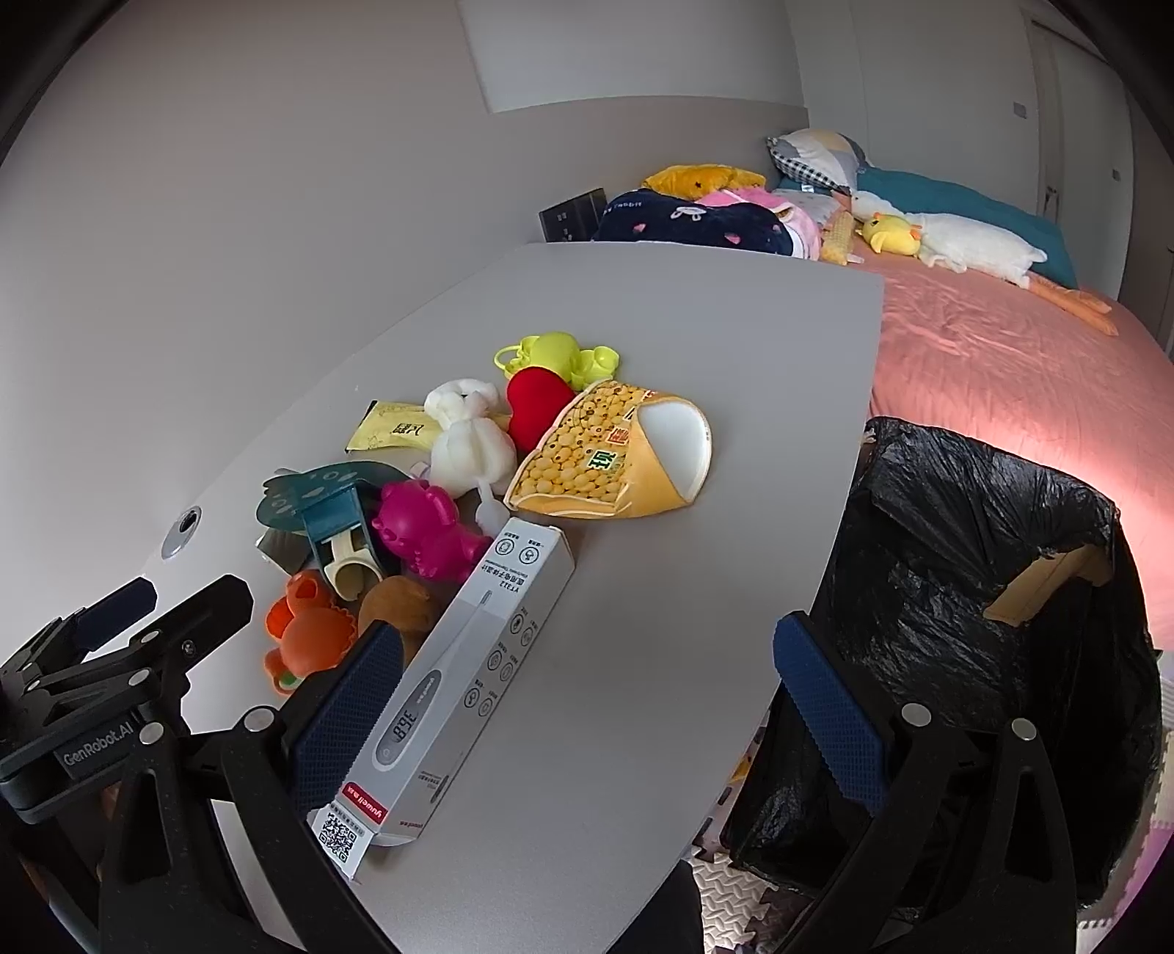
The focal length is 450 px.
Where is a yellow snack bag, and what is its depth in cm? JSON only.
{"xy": [601, 452], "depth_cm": 22.3}
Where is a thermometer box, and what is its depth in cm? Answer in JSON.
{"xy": [462, 671], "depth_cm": 14.9}
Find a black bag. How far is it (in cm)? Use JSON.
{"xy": [947, 518], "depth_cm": 33.6}
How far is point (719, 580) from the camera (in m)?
0.183
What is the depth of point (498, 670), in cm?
16.1
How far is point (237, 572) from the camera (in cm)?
24.5
